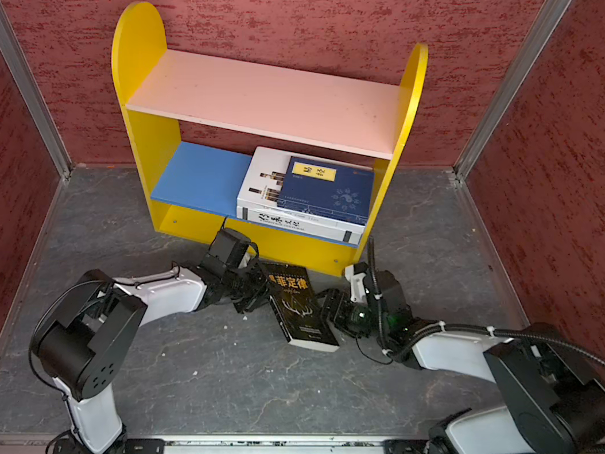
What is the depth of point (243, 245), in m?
0.769
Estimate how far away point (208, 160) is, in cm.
108.2
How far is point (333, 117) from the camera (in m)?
0.764
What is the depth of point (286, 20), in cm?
92.9
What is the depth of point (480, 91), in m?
1.093
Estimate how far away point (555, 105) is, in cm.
92.3
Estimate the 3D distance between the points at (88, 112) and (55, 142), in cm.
14.2
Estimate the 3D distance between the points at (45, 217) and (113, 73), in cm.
61.7
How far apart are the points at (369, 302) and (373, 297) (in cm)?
2.4
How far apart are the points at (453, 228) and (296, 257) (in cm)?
44.2
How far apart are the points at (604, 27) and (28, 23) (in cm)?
119.6
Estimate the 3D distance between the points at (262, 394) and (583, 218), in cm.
73.5
